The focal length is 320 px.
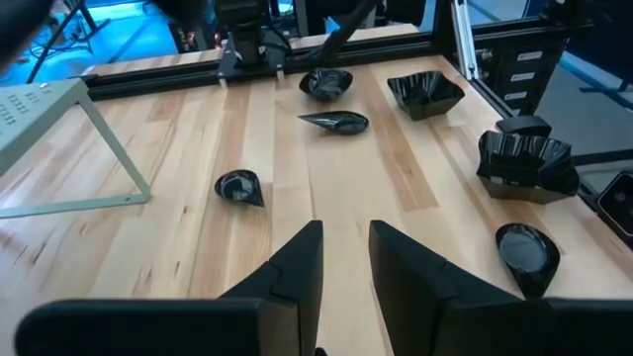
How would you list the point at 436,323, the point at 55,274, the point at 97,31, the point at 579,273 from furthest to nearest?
the point at 97,31
the point at 55,274
the point at 579,273
the point at 436,323

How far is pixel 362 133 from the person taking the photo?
0.444 metres

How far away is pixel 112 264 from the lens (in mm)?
322

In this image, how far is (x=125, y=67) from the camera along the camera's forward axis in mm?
723

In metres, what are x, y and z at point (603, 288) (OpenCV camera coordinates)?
(0.232, 0.087, 0.258)

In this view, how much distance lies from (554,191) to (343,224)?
0.200 meters

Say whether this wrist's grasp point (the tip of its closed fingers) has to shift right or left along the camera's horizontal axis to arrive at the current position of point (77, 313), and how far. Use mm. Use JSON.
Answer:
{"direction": "left", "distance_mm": 37}

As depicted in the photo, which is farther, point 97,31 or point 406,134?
point 97,31

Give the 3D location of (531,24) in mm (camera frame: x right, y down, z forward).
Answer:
(419, -309, 623)

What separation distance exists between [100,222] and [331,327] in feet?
0.971

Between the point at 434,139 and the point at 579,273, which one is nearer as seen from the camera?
the point at 579,273

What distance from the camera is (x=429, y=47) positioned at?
1.982 feet

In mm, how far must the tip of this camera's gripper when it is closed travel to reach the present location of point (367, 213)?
235

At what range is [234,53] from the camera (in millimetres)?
637

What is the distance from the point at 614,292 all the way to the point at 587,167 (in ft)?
5.445

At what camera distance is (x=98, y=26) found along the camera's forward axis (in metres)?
3.971

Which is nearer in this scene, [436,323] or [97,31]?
[436,323]

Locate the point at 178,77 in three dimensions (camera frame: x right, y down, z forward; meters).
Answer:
(-0.269, -0.199, 0.612)

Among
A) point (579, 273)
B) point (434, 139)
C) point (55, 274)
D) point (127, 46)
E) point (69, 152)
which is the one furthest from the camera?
point (127, 46)

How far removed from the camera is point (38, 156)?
0.483m

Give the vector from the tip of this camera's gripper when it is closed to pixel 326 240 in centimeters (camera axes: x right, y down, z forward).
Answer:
(-0.2, 4.0, 21.0)

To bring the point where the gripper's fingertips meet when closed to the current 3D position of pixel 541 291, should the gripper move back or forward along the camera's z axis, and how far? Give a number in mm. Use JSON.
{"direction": "forward", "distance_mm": 130}

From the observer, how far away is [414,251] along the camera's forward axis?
0.081 metres

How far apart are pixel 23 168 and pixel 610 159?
2154 mm

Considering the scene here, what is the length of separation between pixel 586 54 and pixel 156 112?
9.261 feet

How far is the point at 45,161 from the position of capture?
47.3cm

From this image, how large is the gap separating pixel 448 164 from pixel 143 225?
35.9 centimetres
